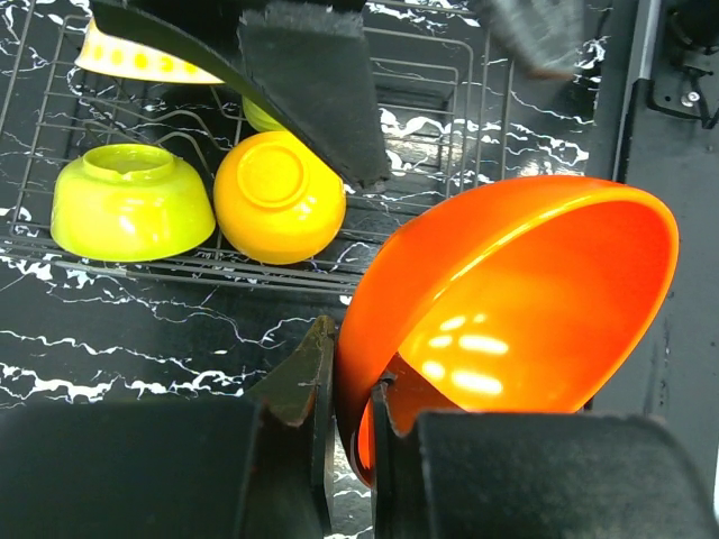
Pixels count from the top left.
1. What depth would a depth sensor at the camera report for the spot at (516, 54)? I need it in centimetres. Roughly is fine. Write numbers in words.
Nine centimetres
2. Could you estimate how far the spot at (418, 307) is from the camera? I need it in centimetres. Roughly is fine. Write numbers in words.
Nine centimetres
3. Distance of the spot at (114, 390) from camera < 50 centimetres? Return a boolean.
True
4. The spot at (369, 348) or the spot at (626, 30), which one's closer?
The spot at (369, 348)
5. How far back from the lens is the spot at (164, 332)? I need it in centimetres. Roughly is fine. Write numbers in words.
Thirty-eight centimetres
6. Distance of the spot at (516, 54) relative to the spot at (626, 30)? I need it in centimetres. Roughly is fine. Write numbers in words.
Forty-nine centimetres
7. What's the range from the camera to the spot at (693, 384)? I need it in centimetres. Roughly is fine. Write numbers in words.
Forty centimetres
